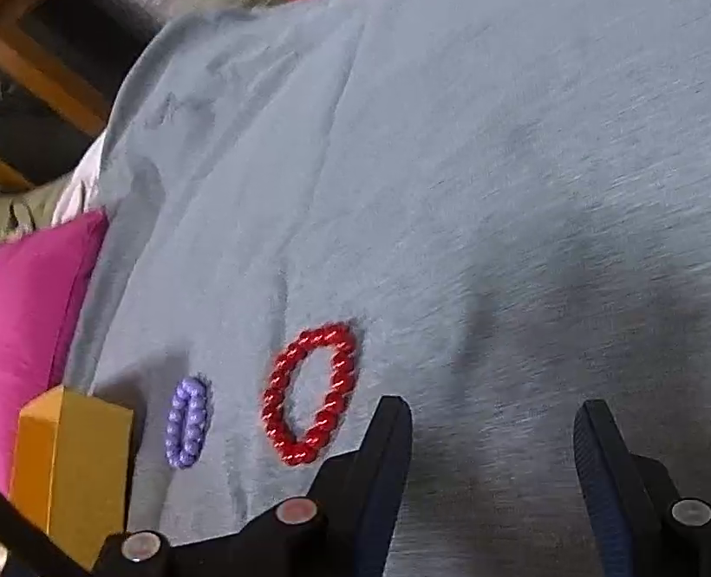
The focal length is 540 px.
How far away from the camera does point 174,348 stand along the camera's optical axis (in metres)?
0.383

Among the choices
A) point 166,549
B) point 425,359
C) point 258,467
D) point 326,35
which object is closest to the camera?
point 166,549

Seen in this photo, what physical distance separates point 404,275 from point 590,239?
8.5 centimetres

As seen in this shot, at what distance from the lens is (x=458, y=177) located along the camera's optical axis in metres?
0.237

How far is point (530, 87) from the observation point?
234 millimetres

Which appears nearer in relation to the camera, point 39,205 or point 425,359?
point 425,359

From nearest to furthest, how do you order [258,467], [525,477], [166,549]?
[166,549] < [525,477] < [258,467]

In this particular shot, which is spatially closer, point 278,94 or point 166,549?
point 166,549

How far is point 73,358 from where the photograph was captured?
52.8 centimetres

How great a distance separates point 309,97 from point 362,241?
203 millimetres

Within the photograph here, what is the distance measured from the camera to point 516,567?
0.469 feet

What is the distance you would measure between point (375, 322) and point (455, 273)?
0.043 m

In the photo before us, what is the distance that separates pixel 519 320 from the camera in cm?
18.3

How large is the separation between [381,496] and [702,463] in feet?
0.306

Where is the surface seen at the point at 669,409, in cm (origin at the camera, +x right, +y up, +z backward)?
(8.9, -3.7, -13.2)

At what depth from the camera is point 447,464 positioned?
17.7cm

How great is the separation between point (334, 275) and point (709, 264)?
0.175 m

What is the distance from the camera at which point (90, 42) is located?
92.6 cm

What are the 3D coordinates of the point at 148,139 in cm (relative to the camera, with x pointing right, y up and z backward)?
(-26.4, 17.6, -61.0)

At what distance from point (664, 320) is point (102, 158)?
2.364ft

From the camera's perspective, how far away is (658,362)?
0.141 metres

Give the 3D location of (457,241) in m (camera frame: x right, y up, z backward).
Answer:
(0.042, 0.020, -0.219)

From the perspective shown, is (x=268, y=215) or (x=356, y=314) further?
(x=268, y=215)
